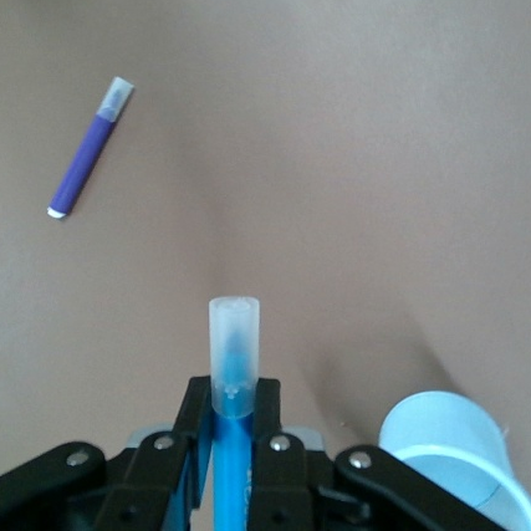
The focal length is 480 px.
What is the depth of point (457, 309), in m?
0.320
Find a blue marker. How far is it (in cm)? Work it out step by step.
Pixel: (118, 95)
Endpoints: (55, 216), (125, 80)
Size in the image = √((125 - 55)² + (216 - 80)²) = 153 px
Physical size ≈ 13.0 cm
Depth = focal length × physical size / size in the image = 480 × 13.0 / 153 = 40.8 cm
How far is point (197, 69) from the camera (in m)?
0.382
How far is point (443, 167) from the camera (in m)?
0.323
